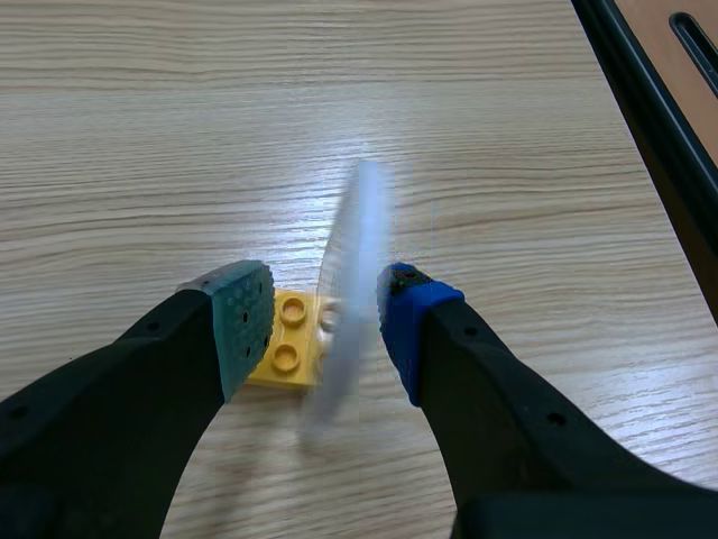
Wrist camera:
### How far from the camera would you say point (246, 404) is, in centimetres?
It's roughly 17 cm from the lens.

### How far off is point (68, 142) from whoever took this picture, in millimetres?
Somewhere near 193 mm.

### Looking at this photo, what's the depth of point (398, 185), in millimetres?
About 219 mm from the camera.

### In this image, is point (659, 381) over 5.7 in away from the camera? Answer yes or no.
Yes.

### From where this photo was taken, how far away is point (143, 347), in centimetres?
The camera is 7 cm from point (143, 347).

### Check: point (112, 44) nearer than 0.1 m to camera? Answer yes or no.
No.

